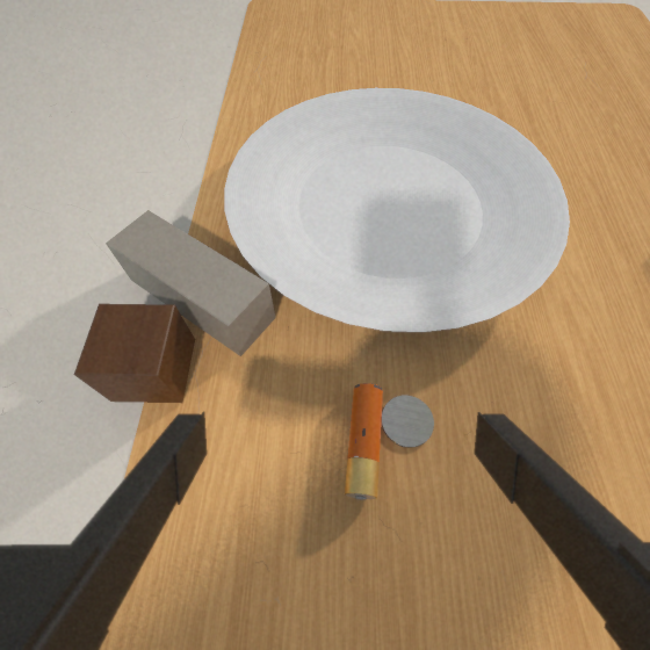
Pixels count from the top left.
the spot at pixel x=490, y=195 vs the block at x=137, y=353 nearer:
the block at x=137, y=353
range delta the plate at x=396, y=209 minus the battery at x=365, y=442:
8.5 centimeters
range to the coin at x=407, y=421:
19.6 centimeters
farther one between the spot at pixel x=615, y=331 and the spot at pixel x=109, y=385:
the spot at pixel x=615, y=331
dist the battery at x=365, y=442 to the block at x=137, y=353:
10.7 centimeters
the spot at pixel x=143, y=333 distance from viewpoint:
18.1 centimeters
